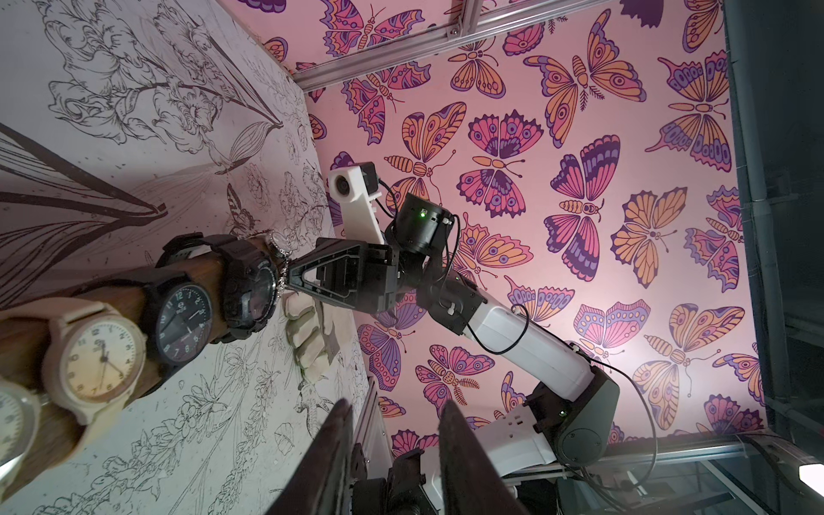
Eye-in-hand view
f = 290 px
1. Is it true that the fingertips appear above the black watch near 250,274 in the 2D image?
No.
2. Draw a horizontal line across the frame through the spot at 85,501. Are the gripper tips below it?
No.
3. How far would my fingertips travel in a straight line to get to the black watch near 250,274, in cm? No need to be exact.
Something like 15 cm.
